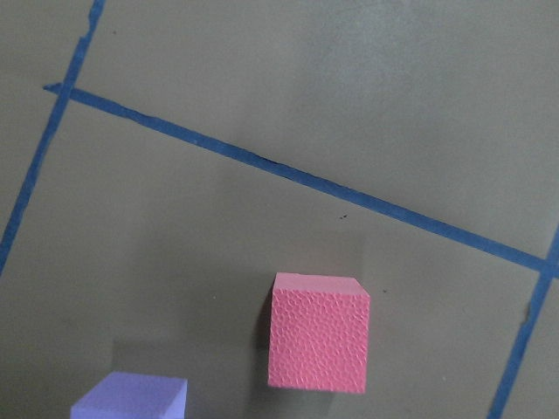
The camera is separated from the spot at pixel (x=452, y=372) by 30.5 centimetres.
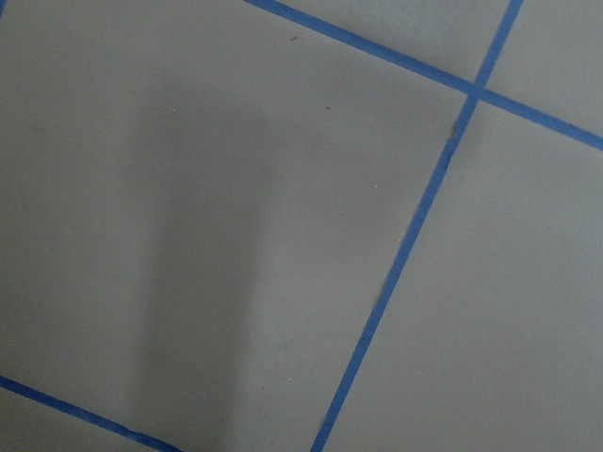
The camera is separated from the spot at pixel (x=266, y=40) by 36.4 centimetres.
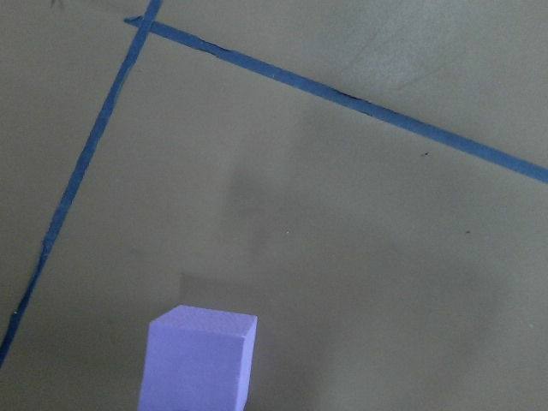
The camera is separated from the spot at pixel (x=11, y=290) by 31.3 centimetres.
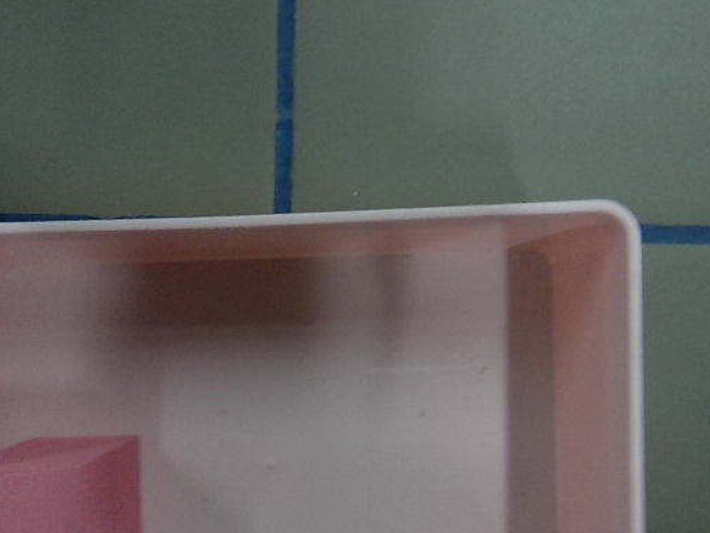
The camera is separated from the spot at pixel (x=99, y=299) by 35.7 centimetres.
